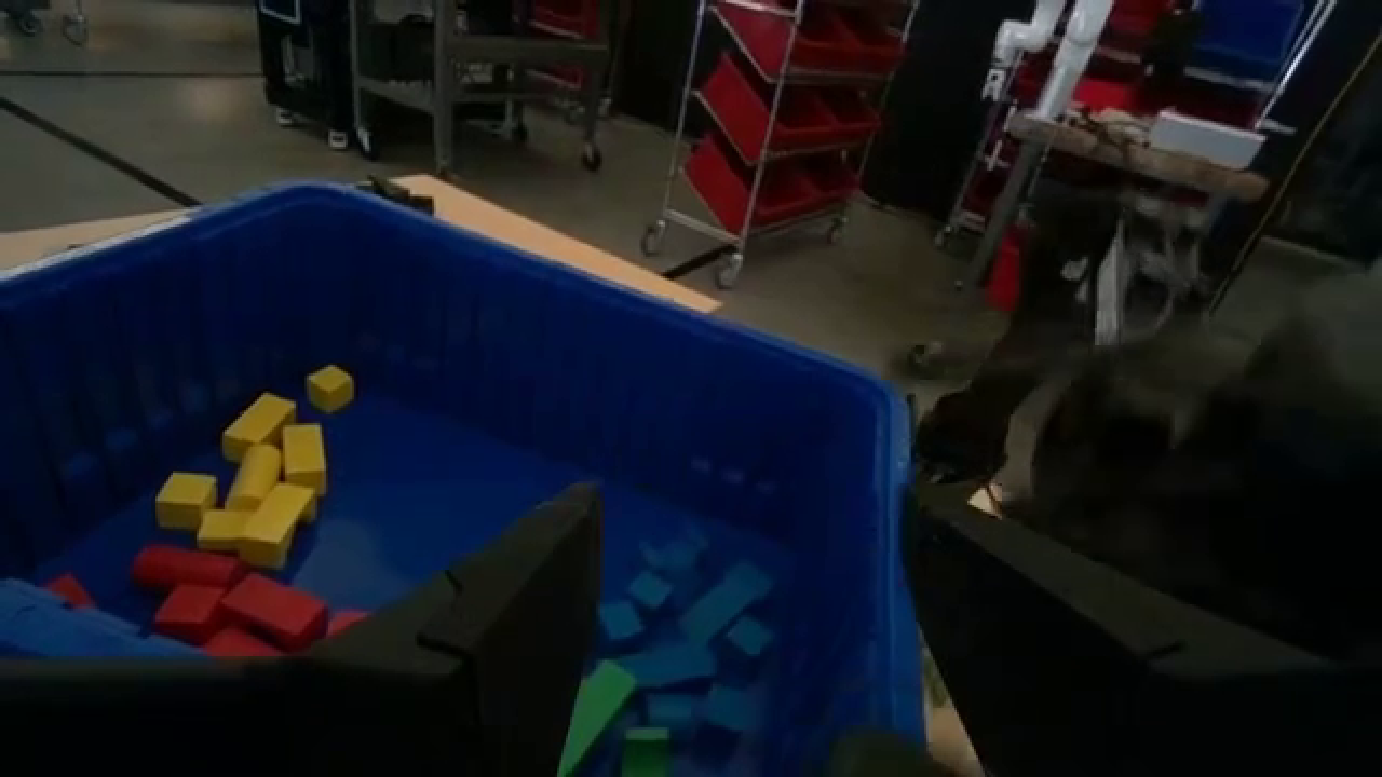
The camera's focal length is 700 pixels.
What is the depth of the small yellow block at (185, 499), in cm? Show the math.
Actual size ~ 4.1 cm
Opposite edges: (185, 473), (185, 527)
Apparent size = 527 - 473 = 54 px
Distance from the camera = focal length * actual size / apparent size = 700 * 4.1 / 54 = 53.1 cm
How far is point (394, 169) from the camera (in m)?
3.282
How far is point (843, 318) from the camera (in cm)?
290.9
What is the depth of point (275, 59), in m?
3.459
